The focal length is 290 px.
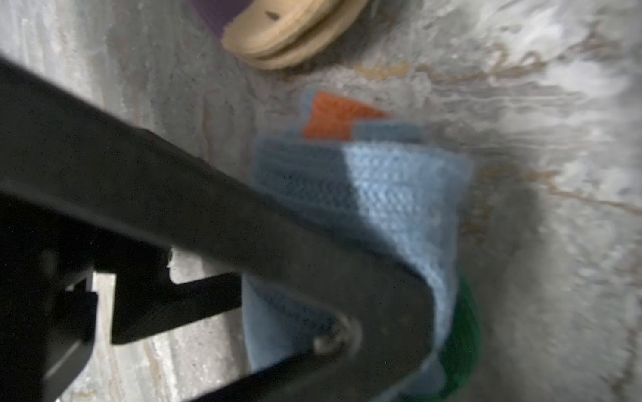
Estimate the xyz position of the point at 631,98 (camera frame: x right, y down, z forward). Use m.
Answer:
(0.078, -0.024, 0.078)

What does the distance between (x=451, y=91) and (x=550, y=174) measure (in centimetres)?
3.5

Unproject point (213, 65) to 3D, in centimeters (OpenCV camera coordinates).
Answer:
(-4.5, -5.3, 11.9)

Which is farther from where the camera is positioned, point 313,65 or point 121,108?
point 121,108

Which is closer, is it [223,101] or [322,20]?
[322,20]

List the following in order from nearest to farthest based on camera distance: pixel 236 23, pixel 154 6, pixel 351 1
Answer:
pixel 351 1 < pixel 236 23 < pixel 154 6

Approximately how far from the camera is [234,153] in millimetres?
120

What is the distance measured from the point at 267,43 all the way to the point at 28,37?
0.181 metres

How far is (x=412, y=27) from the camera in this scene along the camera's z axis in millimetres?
93

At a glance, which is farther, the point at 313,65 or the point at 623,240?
the point at 313,65

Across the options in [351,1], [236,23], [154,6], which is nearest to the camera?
[351,1]

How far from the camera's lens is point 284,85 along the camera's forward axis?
0.109 m

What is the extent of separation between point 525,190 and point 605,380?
5.2cm

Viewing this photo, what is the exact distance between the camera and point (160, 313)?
94mm

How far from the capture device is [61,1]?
15.0cm

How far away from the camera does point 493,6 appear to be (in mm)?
86

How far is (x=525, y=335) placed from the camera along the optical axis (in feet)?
0.294

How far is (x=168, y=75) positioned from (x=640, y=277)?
175 millimetres

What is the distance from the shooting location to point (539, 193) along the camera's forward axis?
0.086m

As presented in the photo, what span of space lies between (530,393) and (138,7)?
20.7 centimetres

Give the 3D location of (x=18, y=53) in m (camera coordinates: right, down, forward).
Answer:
(-0.188, -0.085, 0.169)

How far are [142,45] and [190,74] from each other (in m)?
0.033

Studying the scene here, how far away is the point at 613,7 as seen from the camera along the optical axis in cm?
7.7
